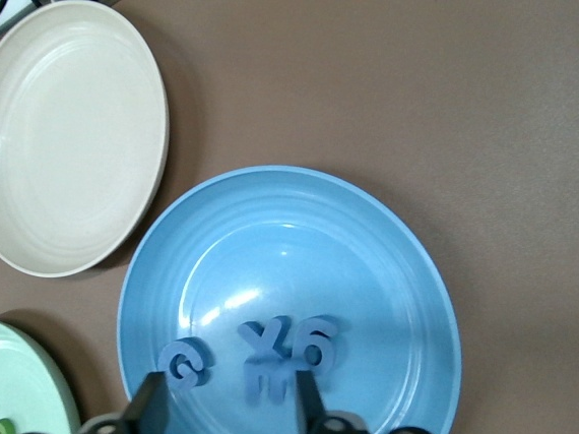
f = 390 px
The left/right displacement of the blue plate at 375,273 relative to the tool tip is 7.6 cm to the right.
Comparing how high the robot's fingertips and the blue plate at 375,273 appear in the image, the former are lower.
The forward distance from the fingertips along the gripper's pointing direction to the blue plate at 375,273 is 5.3 cm.
